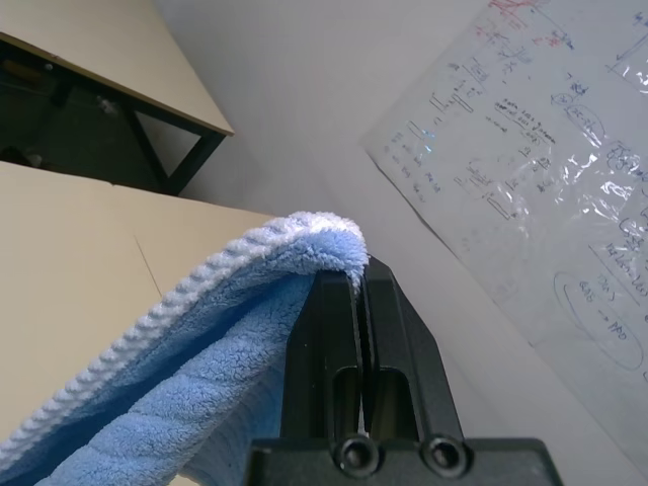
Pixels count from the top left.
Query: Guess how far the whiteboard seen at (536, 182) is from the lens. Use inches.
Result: 44.1 in, roughly.
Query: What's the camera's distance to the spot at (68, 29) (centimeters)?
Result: Its depth is about 79.9 cm.
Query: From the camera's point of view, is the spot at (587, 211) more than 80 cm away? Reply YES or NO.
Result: YES
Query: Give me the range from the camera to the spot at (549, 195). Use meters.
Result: Close to 1.102 m.
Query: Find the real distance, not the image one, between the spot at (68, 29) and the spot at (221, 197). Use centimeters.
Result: They're about 98.6 cm apart.
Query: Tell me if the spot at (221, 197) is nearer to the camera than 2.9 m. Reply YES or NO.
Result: YES
